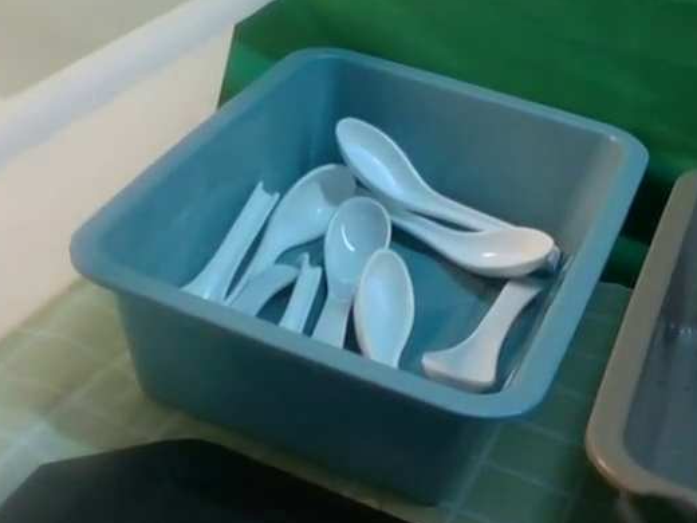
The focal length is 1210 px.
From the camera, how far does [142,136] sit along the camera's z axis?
63.2 cm

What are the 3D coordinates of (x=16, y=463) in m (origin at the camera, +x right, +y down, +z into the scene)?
(-0.147, 0.090, 0.539)

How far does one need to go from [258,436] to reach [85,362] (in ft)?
0.332

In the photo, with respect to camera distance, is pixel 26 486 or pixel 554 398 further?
pixel 554 398

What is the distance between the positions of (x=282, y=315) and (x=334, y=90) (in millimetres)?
182

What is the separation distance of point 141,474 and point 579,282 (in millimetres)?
218

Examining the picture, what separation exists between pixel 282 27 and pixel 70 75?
26.7cm

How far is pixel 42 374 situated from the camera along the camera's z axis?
0.592 meters

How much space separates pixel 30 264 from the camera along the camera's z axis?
1.916 feet

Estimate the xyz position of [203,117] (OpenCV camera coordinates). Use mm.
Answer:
(-83, -83, 694)

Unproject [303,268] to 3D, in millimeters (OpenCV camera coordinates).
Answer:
(-24, 4, 647)

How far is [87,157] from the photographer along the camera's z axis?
1.918 feet

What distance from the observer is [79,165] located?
583mm

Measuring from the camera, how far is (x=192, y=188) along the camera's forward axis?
60.7cm

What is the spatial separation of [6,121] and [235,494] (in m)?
0.189

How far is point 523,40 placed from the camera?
0.714 meters

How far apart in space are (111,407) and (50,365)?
0.046 m

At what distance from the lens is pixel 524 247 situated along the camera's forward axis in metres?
0.684

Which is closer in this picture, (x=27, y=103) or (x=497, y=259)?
(x=27, y=103)

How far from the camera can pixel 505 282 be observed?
2.238 ft
